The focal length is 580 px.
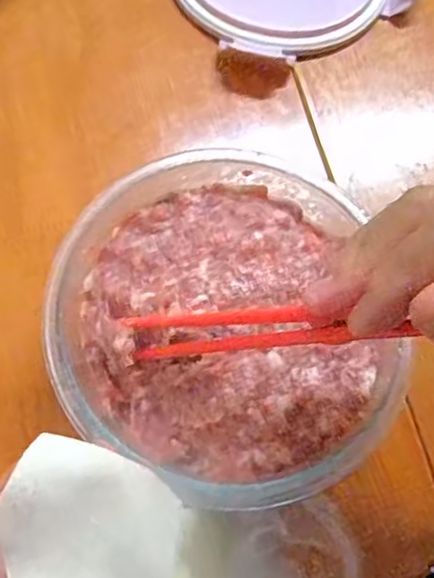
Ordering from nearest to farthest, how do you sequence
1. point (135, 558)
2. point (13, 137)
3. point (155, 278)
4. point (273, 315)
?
1. point (135, 558)
2. point (273, 315)
3. point (155, 278)
4. point (13, 137)

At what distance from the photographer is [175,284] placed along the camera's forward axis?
0.277 meters

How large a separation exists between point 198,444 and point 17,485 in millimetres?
86

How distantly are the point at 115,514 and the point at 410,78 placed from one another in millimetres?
348

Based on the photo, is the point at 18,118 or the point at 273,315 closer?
the point at 273,315

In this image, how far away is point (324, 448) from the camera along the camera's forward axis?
25.7 centimetres

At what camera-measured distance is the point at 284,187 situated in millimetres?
302

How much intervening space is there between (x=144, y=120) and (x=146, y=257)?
0.137 meters

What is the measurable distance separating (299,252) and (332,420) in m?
0.084

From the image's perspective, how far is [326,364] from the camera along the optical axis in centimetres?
27.2

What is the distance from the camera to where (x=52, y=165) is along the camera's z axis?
36.8cm

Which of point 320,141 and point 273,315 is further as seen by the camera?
point 320,141

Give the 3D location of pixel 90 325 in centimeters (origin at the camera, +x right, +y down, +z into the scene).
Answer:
(-6.2, 1.7, 28.3)

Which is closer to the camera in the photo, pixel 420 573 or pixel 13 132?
pixel 420 573

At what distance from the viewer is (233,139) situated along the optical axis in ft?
1.250

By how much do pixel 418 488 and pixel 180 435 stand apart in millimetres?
137

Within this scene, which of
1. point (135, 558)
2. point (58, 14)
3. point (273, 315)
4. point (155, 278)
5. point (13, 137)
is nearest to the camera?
point (135, 558)

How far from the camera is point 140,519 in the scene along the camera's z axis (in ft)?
0.719

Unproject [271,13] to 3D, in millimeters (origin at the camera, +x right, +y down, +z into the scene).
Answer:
(40, -203, 424)

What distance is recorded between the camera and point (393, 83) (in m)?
0.406

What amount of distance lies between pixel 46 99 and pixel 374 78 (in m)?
0.228

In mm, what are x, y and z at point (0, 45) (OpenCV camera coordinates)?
(-150, -168, 395)

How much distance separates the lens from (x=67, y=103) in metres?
0.386
